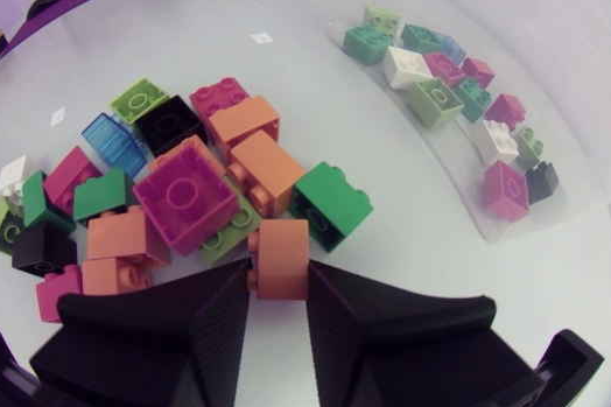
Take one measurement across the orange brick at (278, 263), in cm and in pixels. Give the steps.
True size: about 3.1 cm
Endpoints: (278, 219), (278, 299)
Apparent size = 299 - 219 = 80 px
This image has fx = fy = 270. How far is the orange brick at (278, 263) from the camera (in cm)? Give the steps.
Depth = focal length * true size / apparent size = 270 * 3.1 / 80 = 10.5 cm
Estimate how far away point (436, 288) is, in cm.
12.5
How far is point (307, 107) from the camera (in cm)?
17.3
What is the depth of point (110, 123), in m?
0.124
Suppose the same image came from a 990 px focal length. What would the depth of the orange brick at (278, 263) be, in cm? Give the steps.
Depth = focal length * true size / apparent size = 990 * 3.1 / 80 = 38.4 cm
